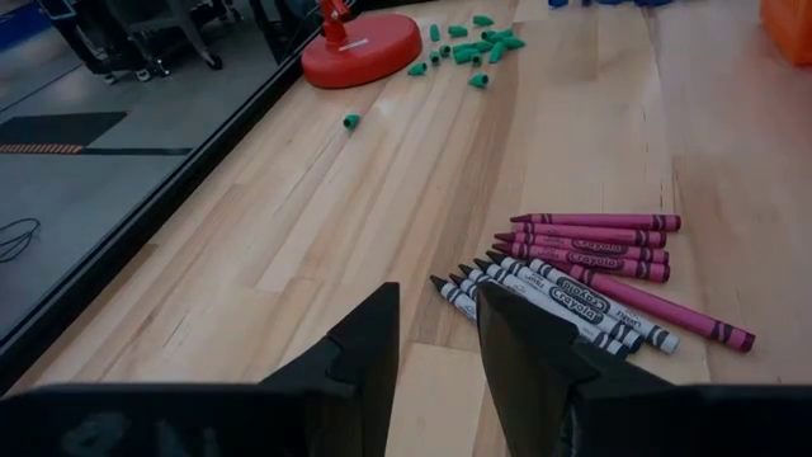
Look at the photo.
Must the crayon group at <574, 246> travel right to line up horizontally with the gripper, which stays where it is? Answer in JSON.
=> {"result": false}
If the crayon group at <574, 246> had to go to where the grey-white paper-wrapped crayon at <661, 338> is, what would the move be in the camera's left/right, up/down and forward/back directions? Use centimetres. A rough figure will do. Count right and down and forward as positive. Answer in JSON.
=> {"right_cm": 2, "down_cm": 4, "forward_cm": -5}
